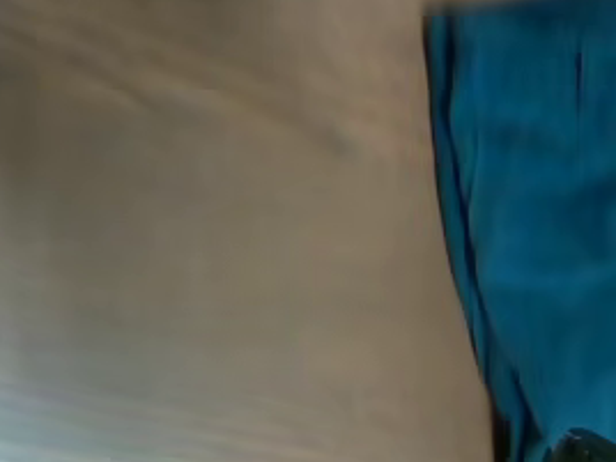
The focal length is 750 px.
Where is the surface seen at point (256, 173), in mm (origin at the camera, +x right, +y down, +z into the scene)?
(-26, -28, 360)

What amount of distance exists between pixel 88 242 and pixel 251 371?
0.317 ft

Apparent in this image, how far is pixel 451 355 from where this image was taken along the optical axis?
39.3 cm

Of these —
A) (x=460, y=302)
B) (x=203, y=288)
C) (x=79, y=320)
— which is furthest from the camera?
(x=460, y=302)

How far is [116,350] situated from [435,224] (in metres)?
0.17

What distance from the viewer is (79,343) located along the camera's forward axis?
1.052 feet

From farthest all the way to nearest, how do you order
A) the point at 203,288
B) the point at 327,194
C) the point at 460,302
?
1. the point at 460,302
2. the point at 327,194
3. the point at 203,288

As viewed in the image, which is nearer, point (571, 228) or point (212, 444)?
point (212, 444)

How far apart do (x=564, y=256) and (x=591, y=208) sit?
31 mm

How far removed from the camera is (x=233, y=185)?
0.35 m

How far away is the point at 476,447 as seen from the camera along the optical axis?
396 millimetres

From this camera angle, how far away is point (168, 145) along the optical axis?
34.4 centimetres

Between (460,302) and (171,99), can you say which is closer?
(171,99)

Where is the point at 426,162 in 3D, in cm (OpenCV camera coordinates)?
(5.8, -3.6, 39.6)

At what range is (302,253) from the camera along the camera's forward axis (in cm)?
36.6

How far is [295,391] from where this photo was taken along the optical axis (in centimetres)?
35.9

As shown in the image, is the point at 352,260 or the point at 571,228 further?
the point at 571,228

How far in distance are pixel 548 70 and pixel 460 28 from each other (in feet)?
0.17

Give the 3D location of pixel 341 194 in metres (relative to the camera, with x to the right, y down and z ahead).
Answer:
(0.015, -0.018, 0.376)

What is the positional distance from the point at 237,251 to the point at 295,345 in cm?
5.3

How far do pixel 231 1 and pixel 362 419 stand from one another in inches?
8.39

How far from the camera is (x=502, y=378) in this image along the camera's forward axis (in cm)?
38.9

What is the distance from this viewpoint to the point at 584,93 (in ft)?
1.36
